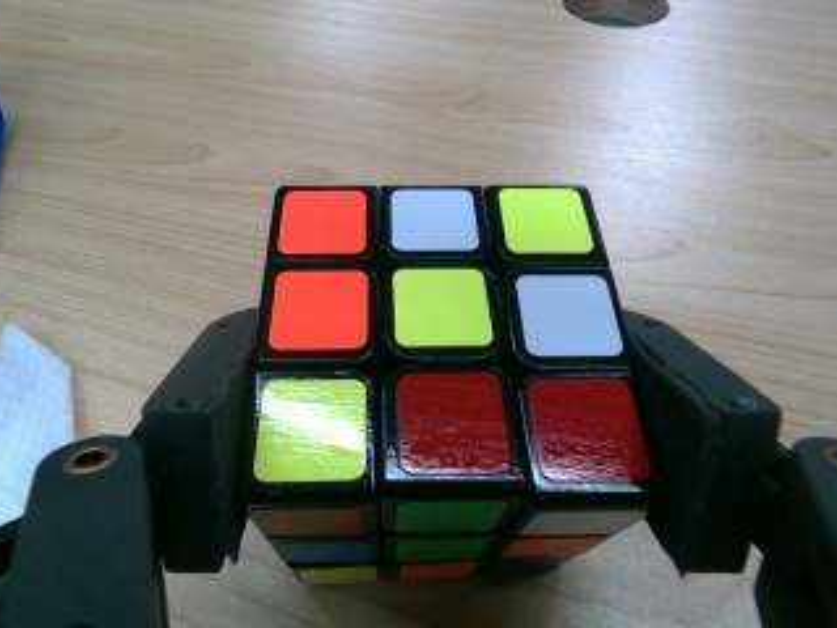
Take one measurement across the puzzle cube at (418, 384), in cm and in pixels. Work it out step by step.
True size: about 4.9 cm
Edges: (257, 384), (634, 384)
Size in the image = 634 - 257 = 377 px
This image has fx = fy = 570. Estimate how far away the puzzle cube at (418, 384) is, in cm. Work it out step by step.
Depth = focal length * true size / size in the image = 570 * 4.9 / 377 = 7.4 cm
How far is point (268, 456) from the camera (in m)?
0.07
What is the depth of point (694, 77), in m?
0.23
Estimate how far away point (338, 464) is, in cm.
6.7
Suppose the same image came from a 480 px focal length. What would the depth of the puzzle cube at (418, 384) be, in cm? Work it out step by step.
Depth = focal length * true size / size in the image = 480 * 4.9 / 377 = 6.2 cm
